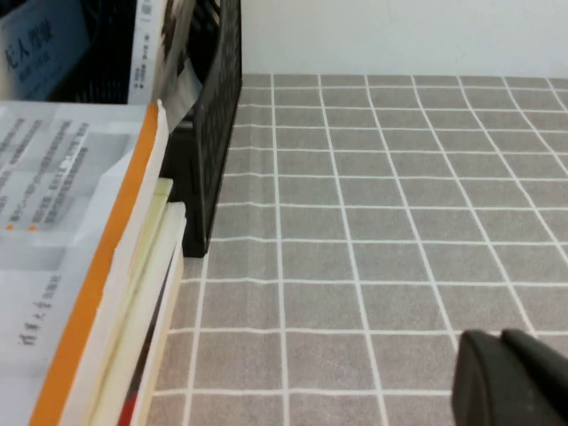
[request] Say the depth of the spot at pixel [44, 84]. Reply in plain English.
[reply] The camera's distance to the spot at pixel [44, 84] comes out to 429 millimeters.
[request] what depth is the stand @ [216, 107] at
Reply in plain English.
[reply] The stand @ [216, 107] lies at roughly 370 millimeters from the camera.
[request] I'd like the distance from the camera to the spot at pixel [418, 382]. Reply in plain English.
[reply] As far as I can tell, the spot at pixel [418, 382] is 283 millimeters from the camera.
